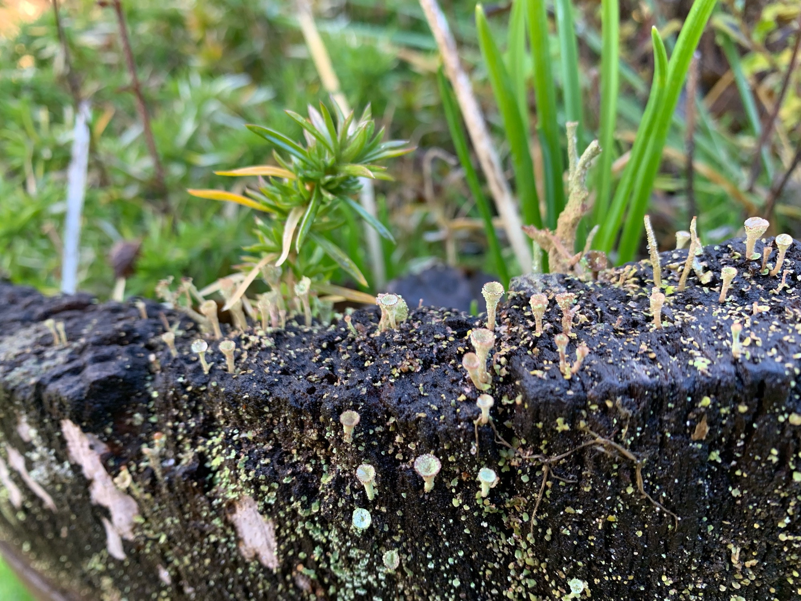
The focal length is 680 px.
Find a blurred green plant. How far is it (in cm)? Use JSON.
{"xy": [311, 193], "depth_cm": 14.0}
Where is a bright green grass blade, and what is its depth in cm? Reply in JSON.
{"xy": [636, 149], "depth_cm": 14.8}
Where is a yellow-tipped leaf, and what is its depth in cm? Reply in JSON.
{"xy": [258, 171], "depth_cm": 14.1}
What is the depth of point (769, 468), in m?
0.10
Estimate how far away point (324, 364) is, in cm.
12.5
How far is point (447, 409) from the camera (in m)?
0.11
